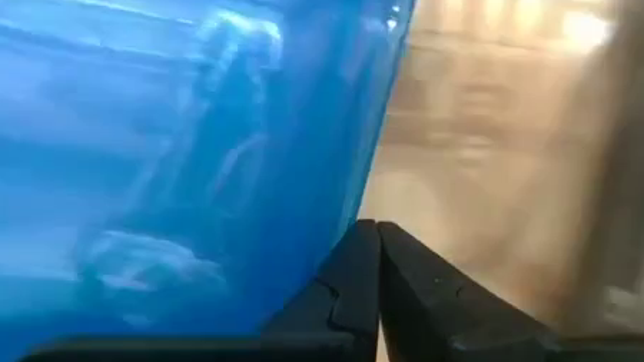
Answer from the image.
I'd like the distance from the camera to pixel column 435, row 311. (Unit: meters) About 0.065 meters
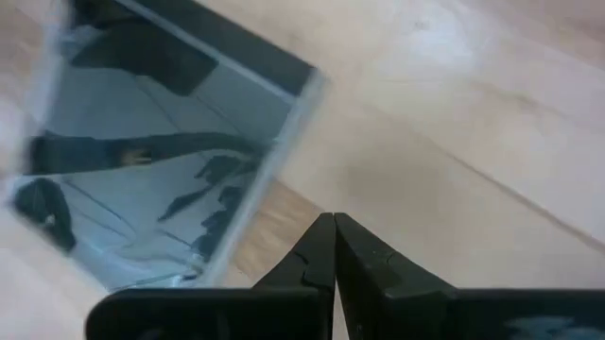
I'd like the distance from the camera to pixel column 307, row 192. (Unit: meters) About 0.126 meters
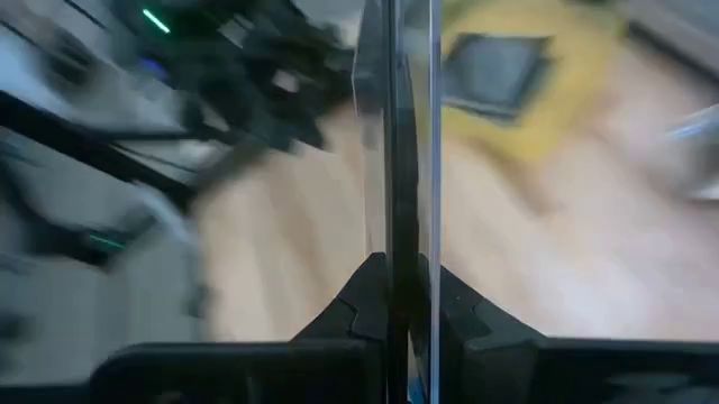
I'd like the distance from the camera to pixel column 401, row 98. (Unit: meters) About 0.077 meters
